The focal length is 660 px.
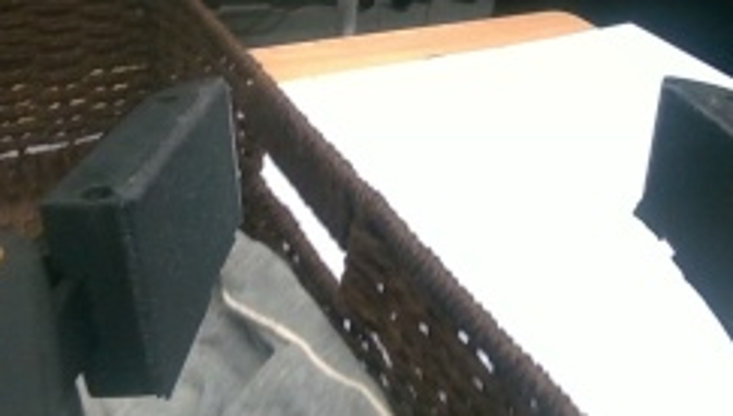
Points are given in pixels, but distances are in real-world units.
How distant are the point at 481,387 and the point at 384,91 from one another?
1.201ft

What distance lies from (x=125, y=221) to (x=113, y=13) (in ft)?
1.052

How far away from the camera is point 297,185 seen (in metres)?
0.247

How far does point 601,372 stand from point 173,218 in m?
0.279

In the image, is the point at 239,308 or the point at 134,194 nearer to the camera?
the point at 134,194

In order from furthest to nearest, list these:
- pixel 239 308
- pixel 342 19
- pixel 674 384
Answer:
pixel 342 19, pixel 674 384, pixel 239 308

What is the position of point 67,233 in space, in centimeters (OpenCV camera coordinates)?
(-3.3, 0.3, 7.6)

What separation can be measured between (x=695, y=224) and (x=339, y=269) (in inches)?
7.84

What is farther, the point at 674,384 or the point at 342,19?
the point at 342,19

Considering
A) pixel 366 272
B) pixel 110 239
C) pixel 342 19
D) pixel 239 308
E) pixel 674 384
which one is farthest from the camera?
pixel 342 19

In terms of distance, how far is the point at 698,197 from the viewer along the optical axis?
3.73 inches

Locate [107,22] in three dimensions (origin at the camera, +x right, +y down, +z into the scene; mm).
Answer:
(-140, -101, 360)

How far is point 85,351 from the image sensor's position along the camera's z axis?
7.9 cm

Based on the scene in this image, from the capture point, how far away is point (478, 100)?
52.4 centimetres

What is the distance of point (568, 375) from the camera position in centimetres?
31.2

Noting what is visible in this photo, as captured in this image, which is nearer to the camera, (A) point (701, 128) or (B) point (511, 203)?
(A) point (701, 128)

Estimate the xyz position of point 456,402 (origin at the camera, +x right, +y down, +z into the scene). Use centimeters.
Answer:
(2.6, 5.5, 19.0)

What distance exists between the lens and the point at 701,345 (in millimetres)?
337

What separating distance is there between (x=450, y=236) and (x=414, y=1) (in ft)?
5.357

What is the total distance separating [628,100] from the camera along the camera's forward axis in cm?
56.1

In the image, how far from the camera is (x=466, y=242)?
0.380 m

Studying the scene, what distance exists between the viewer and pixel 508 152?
1.534ft

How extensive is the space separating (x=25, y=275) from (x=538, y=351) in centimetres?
28.6
